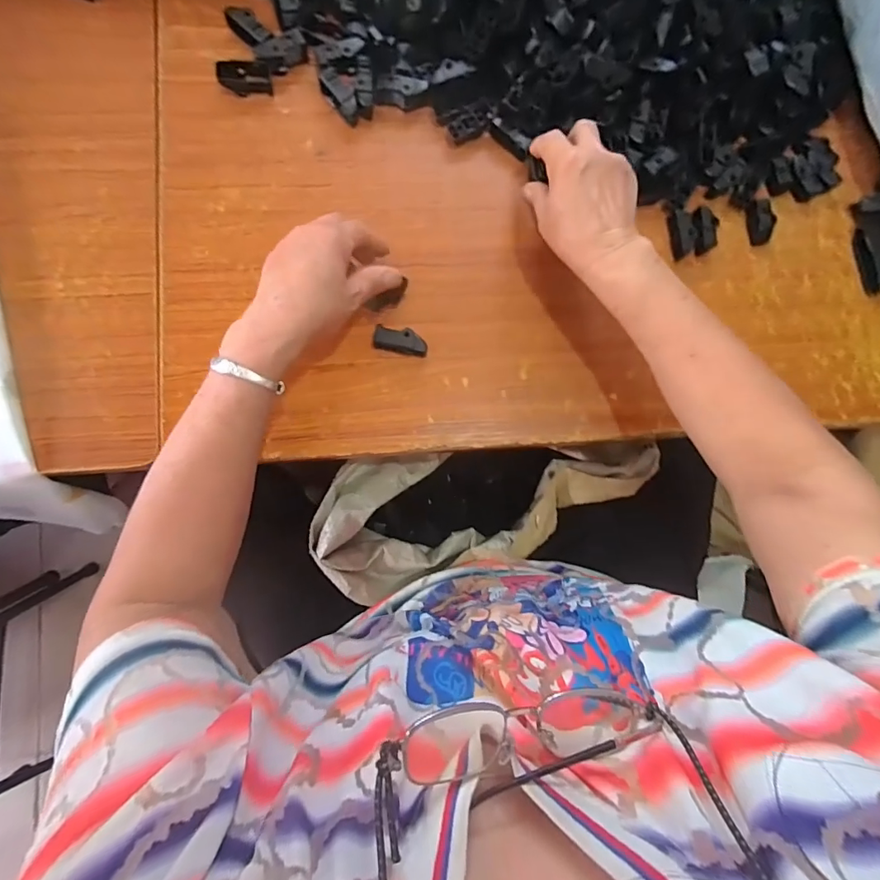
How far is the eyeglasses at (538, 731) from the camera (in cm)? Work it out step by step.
Edge pixels: (387, 763), (655, 705)
Physical size ≈ 14.0 cm
Size in the image = √((655 - 387)² + (763 - 705)²) = 274 px
Focal length ≈ 470 px
Depth = focal length × physical size / size in the image = 470 × 14.0 / 274 = 24.0 cm
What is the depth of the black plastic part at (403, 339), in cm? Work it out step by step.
Edge pixels: (372, 336), (427, 345)
Physical size ≈ 5.2 cm
Size in the image = √((427 - 372)² + (345 - 336)²) = 56 px
Depth = focal length × physical size / size in the image = 470 × 5.2 / 56 = 43.6 cm
